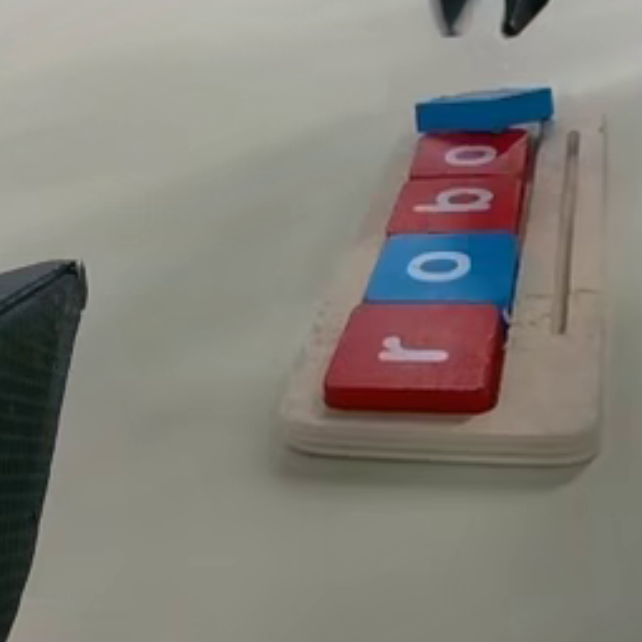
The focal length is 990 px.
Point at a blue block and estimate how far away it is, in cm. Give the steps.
Location: (487, 107)
Edge pixels: (416, 113), (552, 109)
Size in the image = sqrt((552 - 416)**2 + (113 - 109)**2) = 136 px
True size ~ 4.0 cm
Distance = focal length * true size / size in the image = 990 * 4.0 / 136 = 29.1 cm
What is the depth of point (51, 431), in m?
0.091
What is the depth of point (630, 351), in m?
0.205
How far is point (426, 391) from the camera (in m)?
0.185
